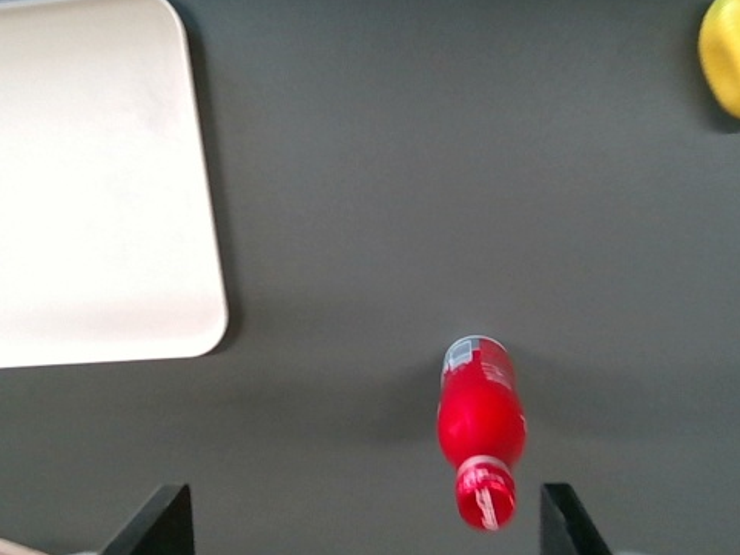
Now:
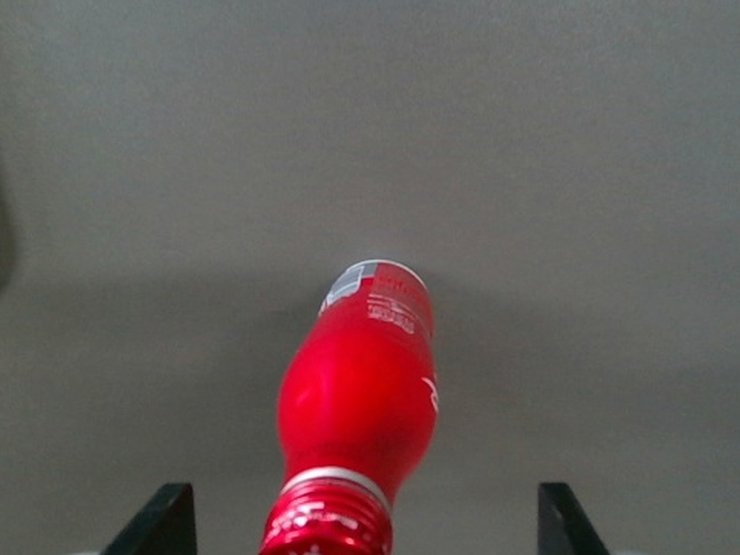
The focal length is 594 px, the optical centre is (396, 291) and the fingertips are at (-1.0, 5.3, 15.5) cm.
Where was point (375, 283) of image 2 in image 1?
[482, 354]
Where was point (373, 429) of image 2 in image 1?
[499, 439]
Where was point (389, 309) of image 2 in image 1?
[495, 374]
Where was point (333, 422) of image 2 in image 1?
[478, 437]
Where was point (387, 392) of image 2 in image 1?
[504, 422]
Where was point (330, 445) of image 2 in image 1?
[481, 446]
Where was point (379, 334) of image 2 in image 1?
[494, 389]
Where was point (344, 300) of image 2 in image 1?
[465, 366]
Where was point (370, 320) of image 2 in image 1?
[487, 381]
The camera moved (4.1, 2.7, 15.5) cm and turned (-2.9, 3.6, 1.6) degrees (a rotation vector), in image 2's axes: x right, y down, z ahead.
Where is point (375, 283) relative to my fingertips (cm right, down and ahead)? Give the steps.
Match in image 1: (482, 354)
Lens distortion: small
Without the rotation = (482, 354) rotated by (2.9, -3.6, -1.6) degrees = (445, 322)
Parallax in x = 445 − 375 = 70 px
Pixels from centre = 445 − 396 = 49 px
Depth = (focal length × move right − pixels from centre × move ahead) / parallax = (594 × 4.1 − 49 × 15.5) / 70 = (2435.4 − 759.5) / 70 = 1675.9 / 70 = 23.9 cm
Right of the camera = (x − centre x) × depth / focal length = (375 − 396) × 23.9 / 594 = -0.8 cm
Down from the camera = (y − centre y) × depth / focal length = (283 − 291) × 23.9 / 594 = -0.3 cm
Offset = (right, down, depth) − fingertips = (-0.8, -0.3, 23.9) − (-1.0, 5.3, 15.5) = (0.2, -5.6, 8.4) cm
Between the fingers? no
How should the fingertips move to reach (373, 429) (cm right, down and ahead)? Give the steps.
Match in image 1: (499, 439)
Lens distortion: small
Without the rotation = (499, 439) rotated by (2.9, -3.6, -1.6) degrees = (464, 404)
Parallax in x = 464 − 373 = 91 px
Pixels from centre = 464 − 396 = 68 px
Depth = (focal length × move right − pixels from centre × move ahead) / parallax = (594 × 4.1 − 68 × 15.5) / 91 = (2435.4 − 1054) / 91 = 1381.4 / 91 = 15.2 cm
Right of the camera = (x − centre x) × depth / focal length = (373 − 396) × 15.2 / 594 = -0.6 cm
Down from the camera = (y − centre y) × depth / focal length = (429 − 291) × 15.2 / 594 = 3.5 cm
Offset = (right, down, depth) − fingertips = (-0.6, 3.5, 15.2) − (-1.0, 5.3, 15.5) = (0.4, -1.8, -0.3) cm
Between the fingers? maybe
